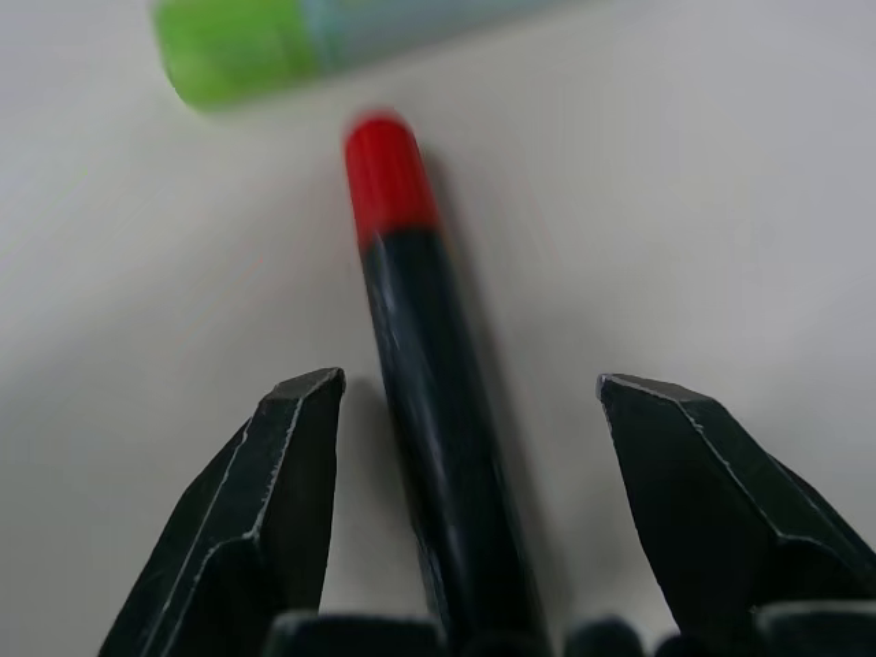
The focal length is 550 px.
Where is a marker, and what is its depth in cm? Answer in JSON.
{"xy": [472, 557], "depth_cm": 8.6}
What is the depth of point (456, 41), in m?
0.155
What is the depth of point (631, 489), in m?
0.091
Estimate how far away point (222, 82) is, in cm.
13.5
